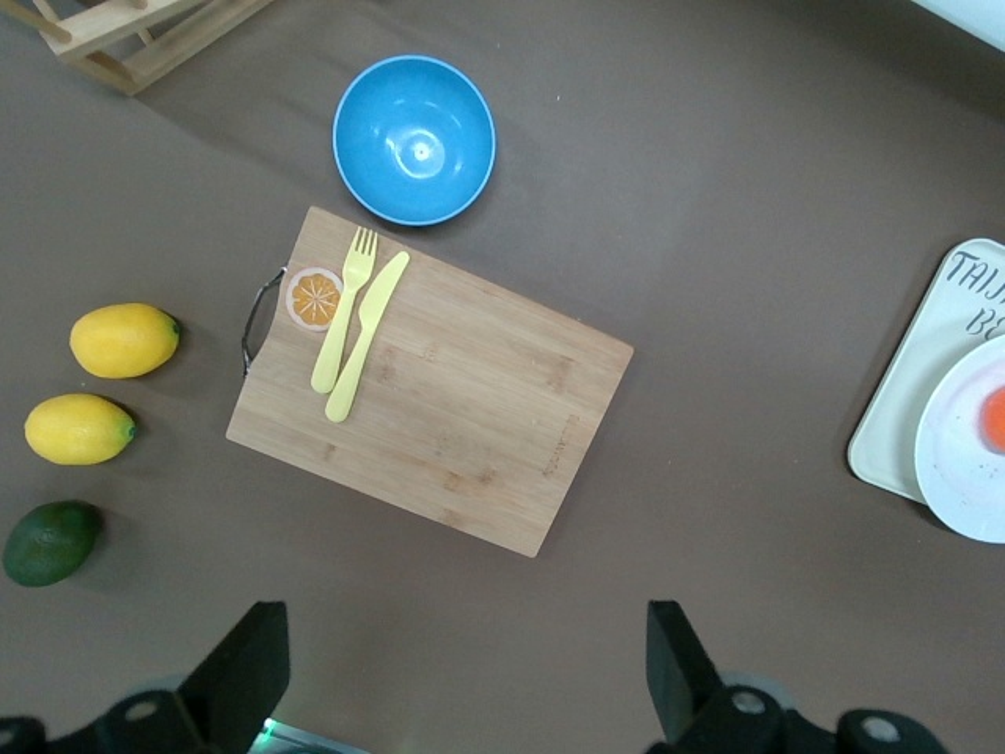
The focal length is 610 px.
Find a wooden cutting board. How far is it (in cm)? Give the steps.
Position in the image: (454, 409)
Endpoints: (273, 323), (583, 455)
Size in pixels = √((583 - 273)² + (455 - 323)²) = 337 px
True size ≈ 32.2 cm
Depth = focal length · true size / size in pixels = 610 · 32.2 / 337 = 58.3 cm
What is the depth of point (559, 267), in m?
0.581
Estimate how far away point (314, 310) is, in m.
0.559
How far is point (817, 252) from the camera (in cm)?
59.2
